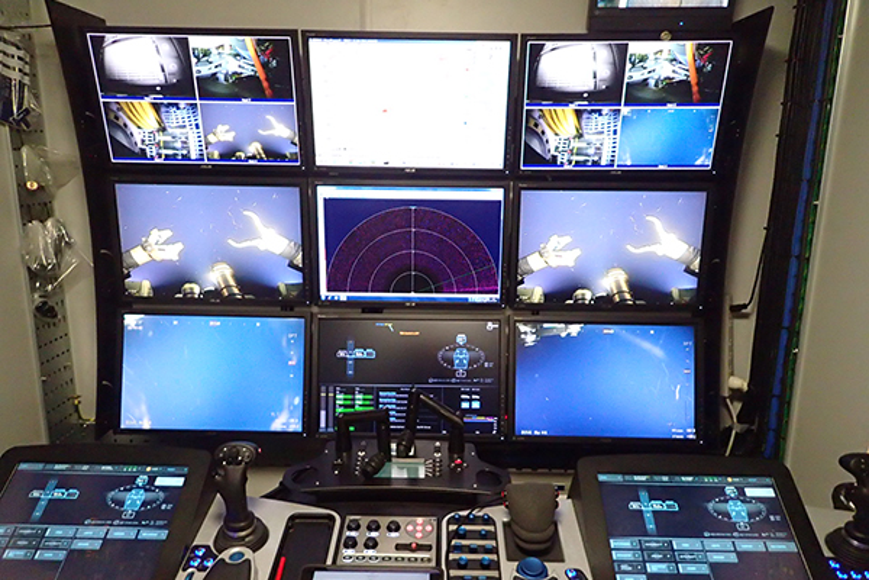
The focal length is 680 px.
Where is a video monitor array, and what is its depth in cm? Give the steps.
Position in the image: (409, 229)
Opposite edges: (96, 225), (726, 234)
Apparent span = √((726 − 96)² + (234 − 225)²) = 630 px
Actual span ≈ 164.9 cm
Distance = focal length × actual span / apparent span = 680 × 164.9 / 630 = 178.0 cm
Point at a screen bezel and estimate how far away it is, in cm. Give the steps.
Position in the image: (186, 166)
Opposite edges: (84, 102), (304, 110)
Apparent span = √((304 − 84)² + (110 − 102)²) = 220 px
Actual span ≈ 56.5 cm
Distance = focal length × actual span / apparent span = 680 × 56.5 / 220 = 174.6 cm
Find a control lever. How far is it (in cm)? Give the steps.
Position in the image: (236, 498)
Opposite edges: (232, 441), (241, 545)
Apparent span = √((241 − 232)² + (545 − 441)²) = 104 px
Actual span ≈ 20.1 cm
Distance = focal length × actual span / apparent span = 680 × 20.1 / 104 = 131.4 cm
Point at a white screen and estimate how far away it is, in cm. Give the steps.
Position in the image: (410, 102)
Opposite edges: (312, 100), (506, 105)
Apparent span = √((506 − 312)² + (105 − 100)²) = 194 px
Actual span ≈ 47.9 cm
Distance = focal length × actual span / apparent span = 680 × 47.9 / 194 = 167.9 cm
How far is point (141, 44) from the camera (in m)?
1.641
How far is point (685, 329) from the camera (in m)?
1.786
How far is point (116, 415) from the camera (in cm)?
181.6
